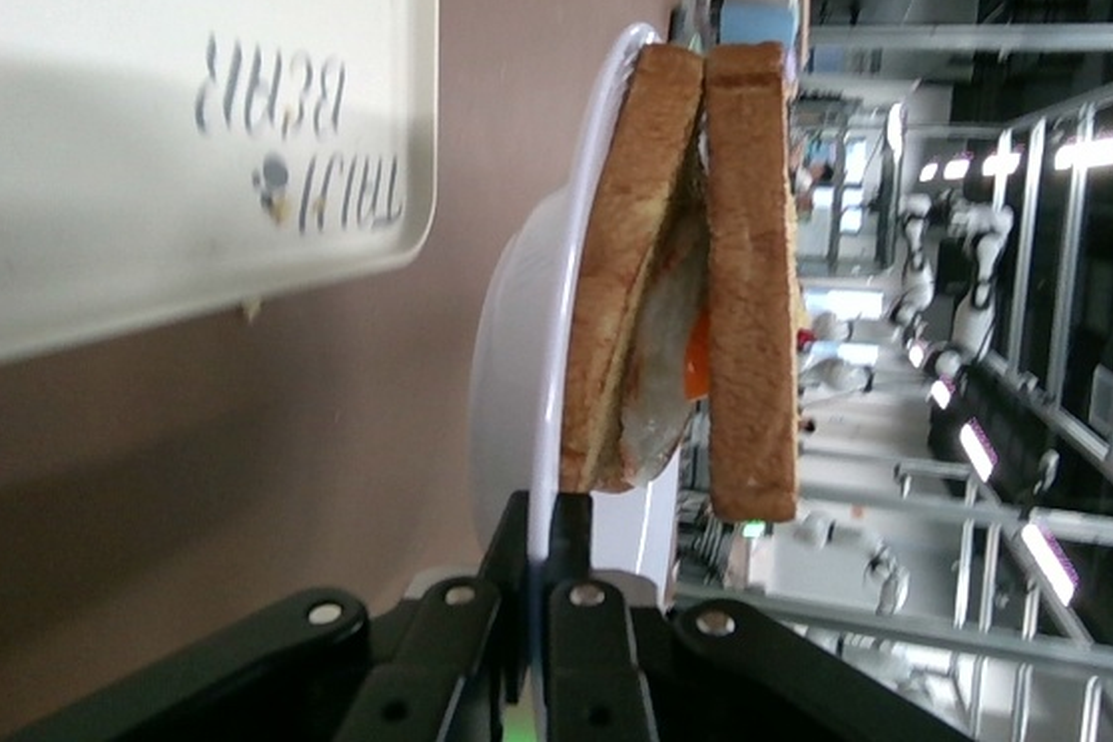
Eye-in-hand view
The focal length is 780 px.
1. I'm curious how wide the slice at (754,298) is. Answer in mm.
approx. 18 millimetres
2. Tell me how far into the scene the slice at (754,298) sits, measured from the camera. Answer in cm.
approx. 16.4 centimetres
